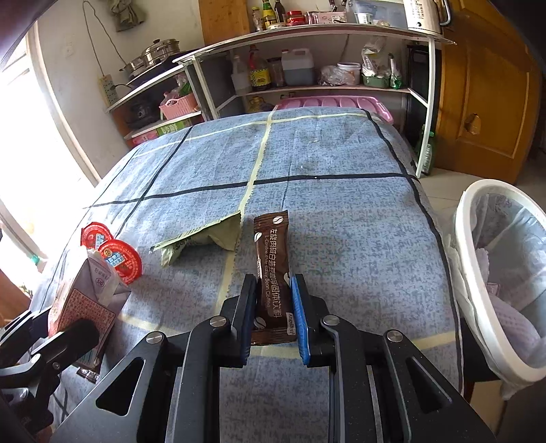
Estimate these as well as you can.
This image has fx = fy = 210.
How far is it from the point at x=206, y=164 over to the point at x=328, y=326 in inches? 9.9 inches.
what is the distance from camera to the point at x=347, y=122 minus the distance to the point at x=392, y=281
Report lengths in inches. 5.7 inches.
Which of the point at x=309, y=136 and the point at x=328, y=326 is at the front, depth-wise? The point at x=328, y=326.
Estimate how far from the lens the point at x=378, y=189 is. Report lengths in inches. 6.6 inches.
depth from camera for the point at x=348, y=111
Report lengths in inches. 11.2 inches.
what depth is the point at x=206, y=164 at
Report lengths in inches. 10.4 inches.
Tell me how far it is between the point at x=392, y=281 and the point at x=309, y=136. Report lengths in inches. 8.2 inches.
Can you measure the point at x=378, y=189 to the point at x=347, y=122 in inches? 6.0 inches.
